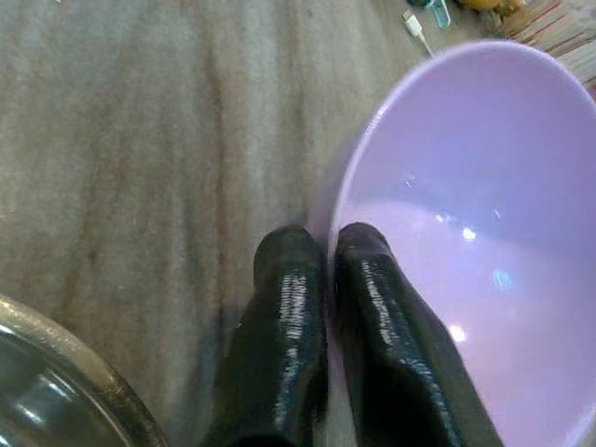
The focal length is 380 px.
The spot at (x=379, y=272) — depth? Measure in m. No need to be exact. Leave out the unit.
0.07
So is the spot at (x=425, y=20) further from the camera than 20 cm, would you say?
Yes
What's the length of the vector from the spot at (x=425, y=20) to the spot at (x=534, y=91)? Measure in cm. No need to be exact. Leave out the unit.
24
